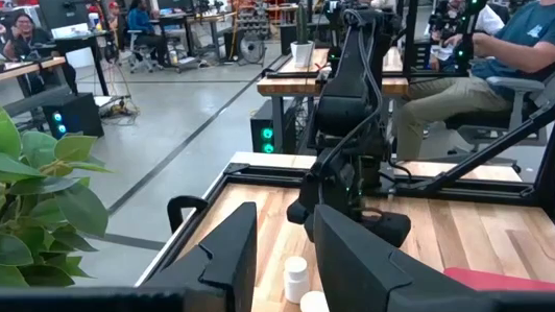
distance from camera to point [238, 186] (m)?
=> 0.90 metres from the camera.
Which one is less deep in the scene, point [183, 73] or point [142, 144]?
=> Going with point [142, 144].
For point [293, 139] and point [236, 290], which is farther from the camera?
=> Point [293, 139] is the farther one.
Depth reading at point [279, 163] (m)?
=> The camera is 0.98 metres from point [279, 163].
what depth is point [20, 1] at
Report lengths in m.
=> 3.65 metres.
